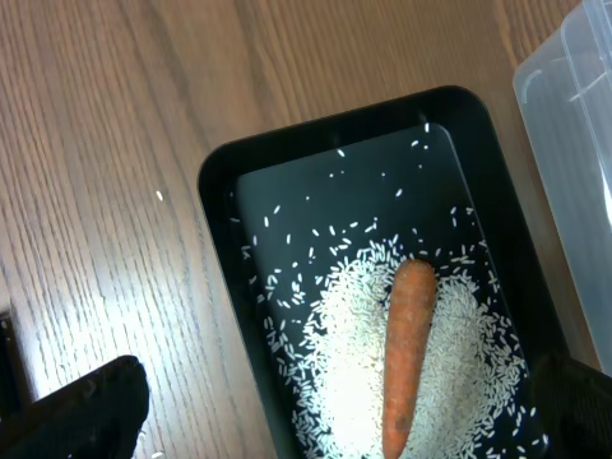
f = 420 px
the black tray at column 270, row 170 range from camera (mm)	280
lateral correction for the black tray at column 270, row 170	left
